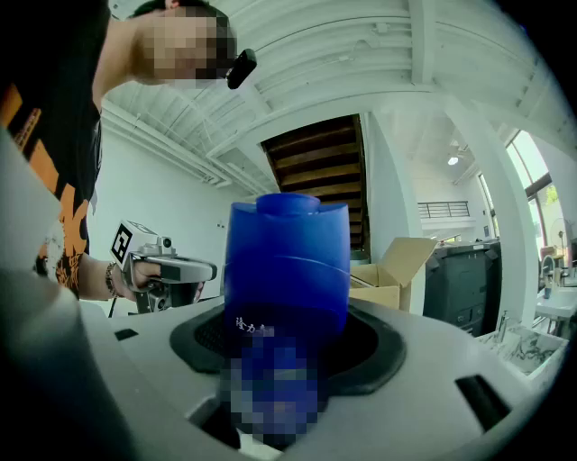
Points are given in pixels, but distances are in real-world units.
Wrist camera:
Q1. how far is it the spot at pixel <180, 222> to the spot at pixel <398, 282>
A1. 2.64 m.

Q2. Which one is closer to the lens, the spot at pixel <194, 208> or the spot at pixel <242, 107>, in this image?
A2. The spot at pixel <242, 107>.

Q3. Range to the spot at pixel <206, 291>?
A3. 2.10 m.

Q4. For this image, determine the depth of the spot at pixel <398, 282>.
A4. 0.54 m.

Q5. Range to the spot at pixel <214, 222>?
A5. 2.44 m.

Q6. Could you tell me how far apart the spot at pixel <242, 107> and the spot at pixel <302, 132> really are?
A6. 0.81 m.

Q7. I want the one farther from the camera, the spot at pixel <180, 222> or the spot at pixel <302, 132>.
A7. The spot at pixel <180, 222>.

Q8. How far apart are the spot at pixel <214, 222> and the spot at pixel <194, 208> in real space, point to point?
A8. 0.48 m.

